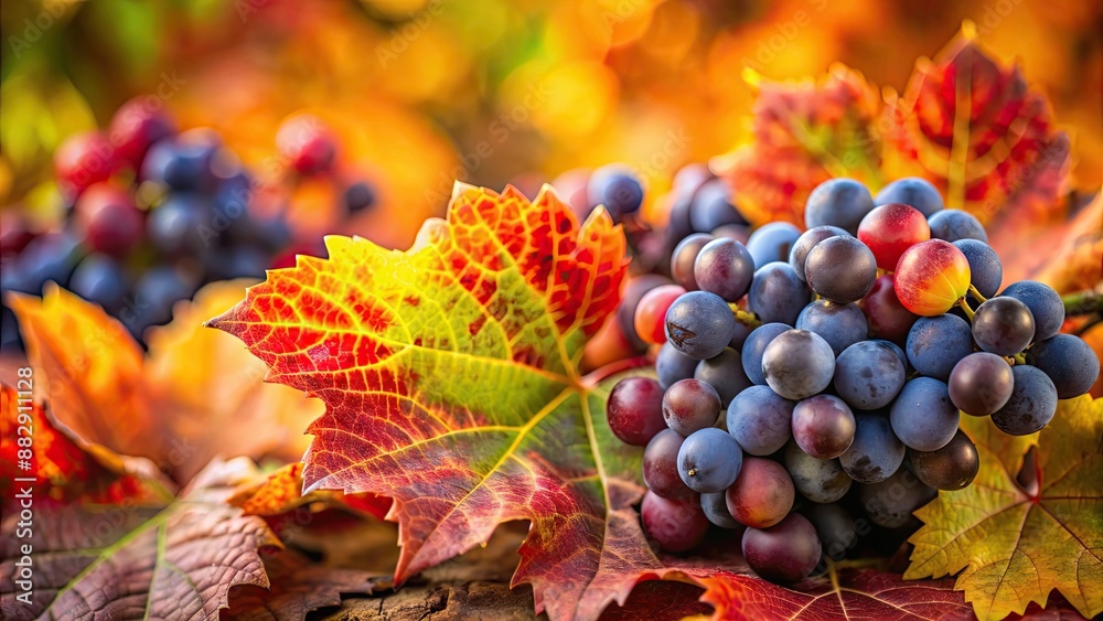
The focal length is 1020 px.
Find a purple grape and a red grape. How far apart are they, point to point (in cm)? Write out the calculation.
Purple grape: pixel (760, 420), depth ≈ 22.6 cm
Red grape: pixel (892, 232), depth ≈ 23.4 cm
Offset in the image plane ≈ 5.3 cm
Depth offset = 23.4 − 22.6 = 0.8 cm
Distance = √(offset in the image plane² + depth offset²) = √(5.3² + 0.8²) = 5.4 cm
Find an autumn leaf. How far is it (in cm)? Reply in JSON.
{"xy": [159, 384], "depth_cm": 34.1}
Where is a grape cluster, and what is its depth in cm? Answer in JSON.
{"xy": [830, 371], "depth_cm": 22.0}
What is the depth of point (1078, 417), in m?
0.249
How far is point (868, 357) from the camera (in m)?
0.222
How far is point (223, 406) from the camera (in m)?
0.340
